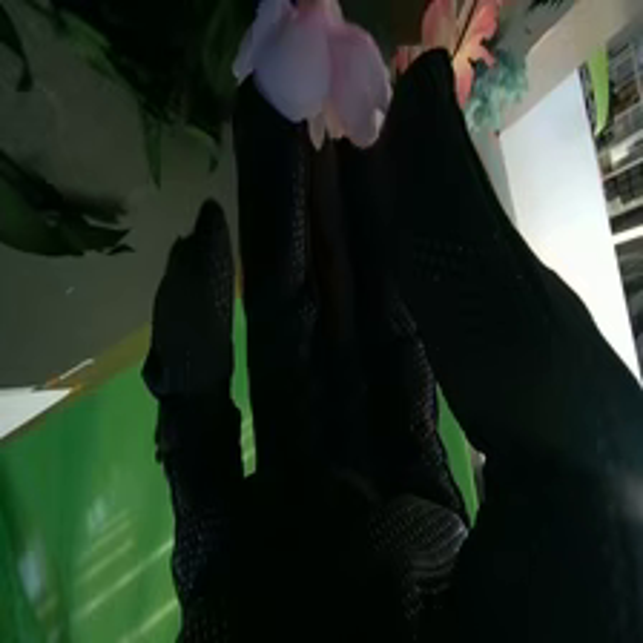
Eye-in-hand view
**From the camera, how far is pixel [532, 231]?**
About 227cm.

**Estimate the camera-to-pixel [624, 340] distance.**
About 201cm.

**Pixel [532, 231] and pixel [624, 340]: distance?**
About 64cm.

